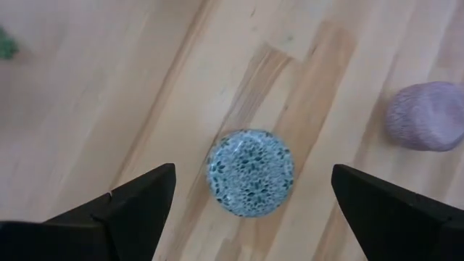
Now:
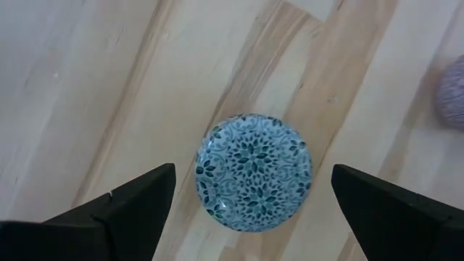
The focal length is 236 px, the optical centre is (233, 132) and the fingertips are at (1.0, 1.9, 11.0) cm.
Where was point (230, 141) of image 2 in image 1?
[236, 147]
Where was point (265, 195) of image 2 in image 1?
[260, 188]
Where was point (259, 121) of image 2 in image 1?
[256, 133]
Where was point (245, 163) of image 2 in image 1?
[246, 164]
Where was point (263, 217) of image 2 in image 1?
[259, 204]
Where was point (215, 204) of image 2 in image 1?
[224, 194]
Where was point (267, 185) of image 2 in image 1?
[261, 180]
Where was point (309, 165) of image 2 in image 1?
[292, 166]
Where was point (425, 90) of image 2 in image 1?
[376, 116]
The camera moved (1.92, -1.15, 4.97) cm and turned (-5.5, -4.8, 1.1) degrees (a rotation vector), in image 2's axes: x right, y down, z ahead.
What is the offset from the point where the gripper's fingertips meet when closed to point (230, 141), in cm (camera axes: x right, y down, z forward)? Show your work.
Same point in image 1: (236, 147)
Lens distortion: small
Without the rotation = (236, 147) rotated by (5.5, 4.8, -1.1) degrees = (256, 124)
Shift in x = 256 - 230 = 26 px
Pixels from centre = 256 - 233 = 23 px
Depth = (focal length · move right - pixels from centre · move ahead) / shift = (236 · 1.92 - 23 · 4.97) / 26 = (453.12 - 114.31) / 26 = 338.81 / 26 = 13.0 cm
Right of the camera = (x - centre x) · depth / focal length = (230 - 233) · 13.0 / 236 = -0.2 cm
Down from the camera = (y - centre y) · depth / focal length = (141 - 132) · 13.0 / 236 = 0.5 cm
From the fingertips = (right, down, depth) - fingertips = (-0.2, 0.5, 13.0) - (1.0, 1.9, 11.0) = (-1.2, -1.4, 2.0) cm
Between the fingers? no
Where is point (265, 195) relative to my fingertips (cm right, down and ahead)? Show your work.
Same point in image 1: (260, 188)
Lens distortion: small
Without the rotation = (260, 188) rotated by (5.5, 4.8, -1.1) degrees = (280, 164)
Shift in y = 164 - 195 = -31 px
Pixels from centre = 164 - 132 = 32 px
Depth = (focal length · move down - pixels from centre · move ahead) / shift = (236 · (-1.15) - 32 · 4.97) / (-31) = (-271.4 - 159.04) / (-31) = -430.44 / (-31) = 13.9 cm
Right of the camera = (x - centre x) · depth / focal length = (265 - 233) · 13.9 / 236 = 1.9 cm
Down from the camera = (y - centre y) · depth / focal length = (195 - 132) · 13.9 / 236 = 3.7 cm
From the fingertips = (right, down, depth) - fingertips = (1.9, 3.7, 13.9) - (1.0, 1.9, 11.0) = (0.9, 1.8, 2.9) cm
Between the fingers? no
